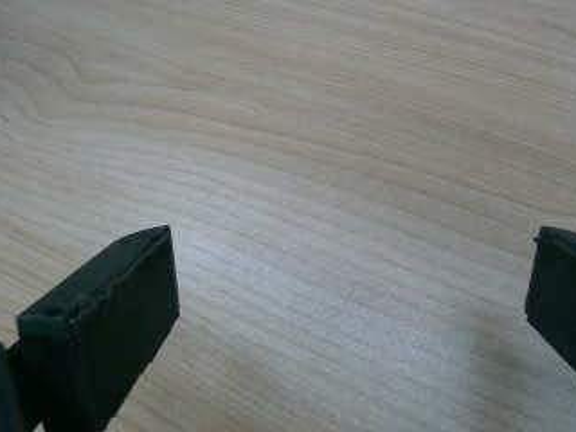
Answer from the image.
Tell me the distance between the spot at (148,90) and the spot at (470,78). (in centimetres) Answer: Approx. 14.4cm.
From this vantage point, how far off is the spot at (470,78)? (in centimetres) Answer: Approx. 15.8cm.
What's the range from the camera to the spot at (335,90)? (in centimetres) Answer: Approx. 16.7cm.
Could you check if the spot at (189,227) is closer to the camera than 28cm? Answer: Yes.
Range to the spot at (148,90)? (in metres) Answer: Approx. 0.186m.
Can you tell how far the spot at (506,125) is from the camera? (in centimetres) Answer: Approx. 14.4cm.
